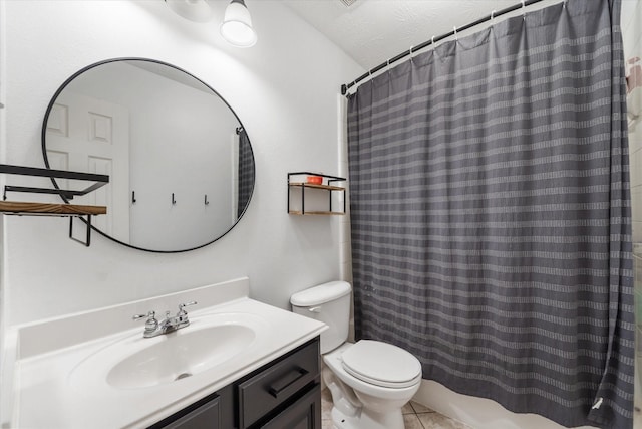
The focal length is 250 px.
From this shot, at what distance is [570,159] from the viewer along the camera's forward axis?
1.08 m

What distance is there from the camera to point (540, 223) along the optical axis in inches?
45.2

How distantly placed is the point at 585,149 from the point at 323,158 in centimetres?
130

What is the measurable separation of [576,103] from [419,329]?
133 cm

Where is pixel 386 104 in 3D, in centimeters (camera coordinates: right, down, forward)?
(43, -72, 166)

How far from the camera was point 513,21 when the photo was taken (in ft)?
3.93

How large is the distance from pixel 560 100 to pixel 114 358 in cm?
192

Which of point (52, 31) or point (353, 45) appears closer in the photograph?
point (52, 31)

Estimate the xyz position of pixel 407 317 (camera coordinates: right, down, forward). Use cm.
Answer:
(53, 64, 156)

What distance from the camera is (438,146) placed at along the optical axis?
141cm

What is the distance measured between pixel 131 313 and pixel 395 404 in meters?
1.21

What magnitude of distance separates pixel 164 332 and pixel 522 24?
2.01 metres

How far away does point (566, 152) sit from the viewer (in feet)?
3.56

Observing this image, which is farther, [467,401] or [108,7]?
[467,401]

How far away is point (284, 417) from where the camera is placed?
31.5 inches

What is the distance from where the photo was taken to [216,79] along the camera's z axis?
117 centimetres

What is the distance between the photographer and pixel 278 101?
4.70 feet

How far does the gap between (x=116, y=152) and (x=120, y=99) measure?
0.19 metres

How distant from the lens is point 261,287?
134 cm

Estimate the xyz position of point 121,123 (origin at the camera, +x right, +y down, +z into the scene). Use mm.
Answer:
(-725, -332, 922)

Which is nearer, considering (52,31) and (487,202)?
(52,31)

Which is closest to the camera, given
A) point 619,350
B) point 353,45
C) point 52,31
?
point 52,31

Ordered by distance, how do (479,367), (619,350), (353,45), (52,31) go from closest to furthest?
(52,31), (619,350), (479,367), (353,45)
